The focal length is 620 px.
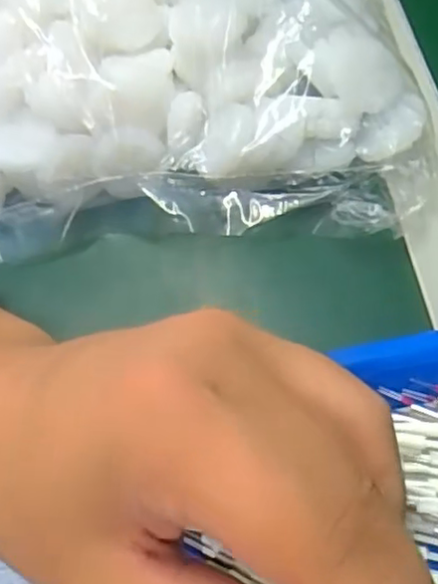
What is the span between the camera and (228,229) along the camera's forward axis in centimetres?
29.8

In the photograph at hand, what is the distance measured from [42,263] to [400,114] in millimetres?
192

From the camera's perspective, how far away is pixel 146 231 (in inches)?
12.17

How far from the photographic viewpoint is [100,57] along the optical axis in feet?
1.03

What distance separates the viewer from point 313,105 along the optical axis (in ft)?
0.99

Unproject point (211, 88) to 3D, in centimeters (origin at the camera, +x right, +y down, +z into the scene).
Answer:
(-0.4, -10.3, 30.8)

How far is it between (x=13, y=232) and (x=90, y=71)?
8.9cm

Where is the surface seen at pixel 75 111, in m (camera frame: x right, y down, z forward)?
(-0.069, -0.087, 0.291)

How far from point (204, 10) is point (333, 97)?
0.10 metres

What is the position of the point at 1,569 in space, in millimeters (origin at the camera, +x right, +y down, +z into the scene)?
(-80, 101, 228)

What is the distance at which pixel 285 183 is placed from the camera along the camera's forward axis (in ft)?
0.96

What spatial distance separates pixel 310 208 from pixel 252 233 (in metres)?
0.03

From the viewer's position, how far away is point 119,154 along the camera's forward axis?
0.977 feet

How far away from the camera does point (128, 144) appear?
0.975 feet

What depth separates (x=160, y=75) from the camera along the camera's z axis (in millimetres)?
311

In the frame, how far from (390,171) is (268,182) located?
56 mm

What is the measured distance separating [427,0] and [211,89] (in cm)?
113.8

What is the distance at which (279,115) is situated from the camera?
0.945 feet
